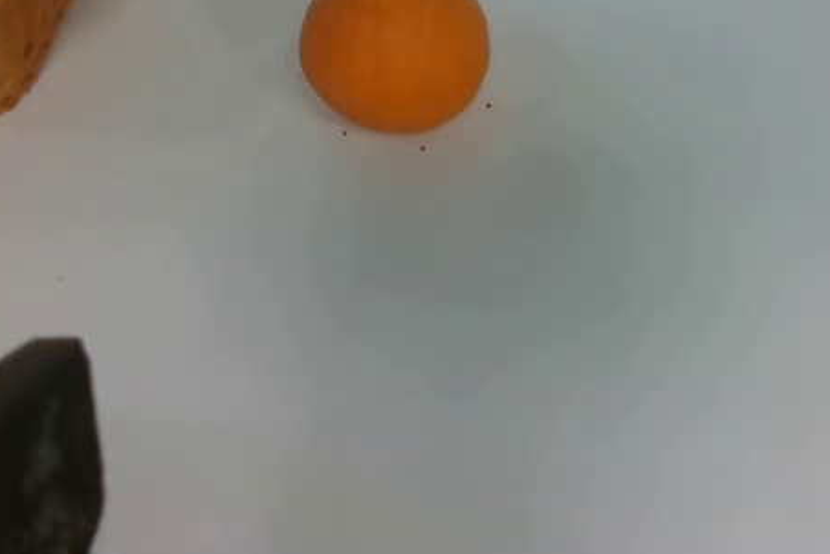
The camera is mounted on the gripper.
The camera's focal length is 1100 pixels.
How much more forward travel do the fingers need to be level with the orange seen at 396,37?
32.8 cm

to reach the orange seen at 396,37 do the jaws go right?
No

